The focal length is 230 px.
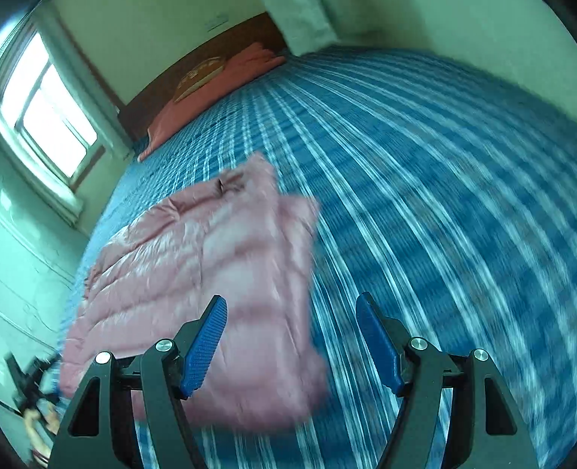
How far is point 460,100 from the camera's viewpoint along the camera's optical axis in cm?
25.7

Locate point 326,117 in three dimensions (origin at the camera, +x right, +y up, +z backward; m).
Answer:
(0.069, 0.216, -0.385)

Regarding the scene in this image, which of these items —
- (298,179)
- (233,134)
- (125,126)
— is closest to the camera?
(298,179)

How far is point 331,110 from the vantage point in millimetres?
396

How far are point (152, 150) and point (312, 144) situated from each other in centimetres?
123.3

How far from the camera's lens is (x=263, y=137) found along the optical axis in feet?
1.463

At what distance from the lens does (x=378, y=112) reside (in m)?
0.324

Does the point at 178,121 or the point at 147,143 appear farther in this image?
the point at 147,143

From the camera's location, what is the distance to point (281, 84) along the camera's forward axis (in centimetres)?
68.3

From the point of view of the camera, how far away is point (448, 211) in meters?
0.181

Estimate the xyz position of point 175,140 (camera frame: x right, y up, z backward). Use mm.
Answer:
(-546, 457, -959)

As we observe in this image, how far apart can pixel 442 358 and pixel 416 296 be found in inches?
4.27

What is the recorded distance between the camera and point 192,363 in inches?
2.70

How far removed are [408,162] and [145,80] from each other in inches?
77.58

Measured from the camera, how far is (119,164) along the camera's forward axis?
1.616 meters

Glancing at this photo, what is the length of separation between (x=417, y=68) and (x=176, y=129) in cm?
120.9

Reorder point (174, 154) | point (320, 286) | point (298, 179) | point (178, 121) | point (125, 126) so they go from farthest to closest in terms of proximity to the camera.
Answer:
point (125, 126) > point (178, 121) > point (174, 154) > point (298, 179) > point (320, 286)

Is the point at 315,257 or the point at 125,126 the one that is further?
the point at 125,126

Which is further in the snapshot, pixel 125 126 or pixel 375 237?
pixel 125 126

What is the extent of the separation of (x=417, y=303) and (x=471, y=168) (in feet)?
0.552

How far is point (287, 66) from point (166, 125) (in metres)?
0.789

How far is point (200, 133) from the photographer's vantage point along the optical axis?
754mm

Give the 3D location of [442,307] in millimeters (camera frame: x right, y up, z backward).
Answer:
(117, -55, -141)
